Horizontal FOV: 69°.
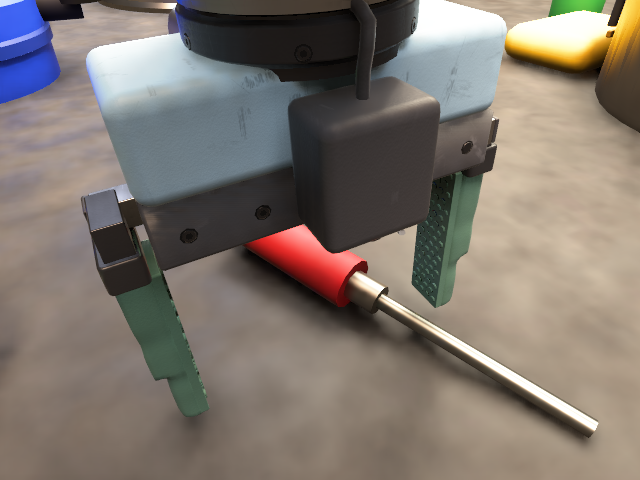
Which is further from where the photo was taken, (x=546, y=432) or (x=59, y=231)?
(x=59, y=231)

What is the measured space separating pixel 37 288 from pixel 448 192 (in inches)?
8.82

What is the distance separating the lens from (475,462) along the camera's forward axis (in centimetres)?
17.9

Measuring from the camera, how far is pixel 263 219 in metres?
0.13

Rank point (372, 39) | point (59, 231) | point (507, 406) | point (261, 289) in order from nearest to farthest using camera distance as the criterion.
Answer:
1. point (372, 39)
2. point (507, 406)
3. point (261, 289)
4. point (59, 231)

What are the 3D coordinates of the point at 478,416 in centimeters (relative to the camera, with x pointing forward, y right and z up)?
(19.4, 6.7, -7.4)

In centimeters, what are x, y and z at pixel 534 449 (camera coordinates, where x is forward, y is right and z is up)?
(18.3, 8.5, -8.3)

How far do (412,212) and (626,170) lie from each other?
33.4 cm

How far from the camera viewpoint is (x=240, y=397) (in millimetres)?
201

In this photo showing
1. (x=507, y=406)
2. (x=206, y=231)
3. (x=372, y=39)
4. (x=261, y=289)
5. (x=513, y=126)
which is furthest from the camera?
(x=513, y=126)

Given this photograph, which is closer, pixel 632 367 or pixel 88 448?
pixel 88 448

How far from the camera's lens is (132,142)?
0.329 feet

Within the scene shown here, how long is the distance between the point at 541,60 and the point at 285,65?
57.7 cm

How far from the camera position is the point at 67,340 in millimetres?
226

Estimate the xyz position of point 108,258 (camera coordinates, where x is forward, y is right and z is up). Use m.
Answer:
(0.128, -0.059, -0.005)

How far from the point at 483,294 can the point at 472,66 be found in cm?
15.3

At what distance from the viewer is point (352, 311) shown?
0.796 ft

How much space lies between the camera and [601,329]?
234mm

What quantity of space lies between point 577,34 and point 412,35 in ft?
1.78

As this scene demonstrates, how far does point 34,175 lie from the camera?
35.7cm

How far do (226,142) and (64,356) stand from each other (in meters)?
0.17

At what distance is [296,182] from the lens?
0.400 ft

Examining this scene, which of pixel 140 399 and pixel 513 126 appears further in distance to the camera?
pixel 513 126
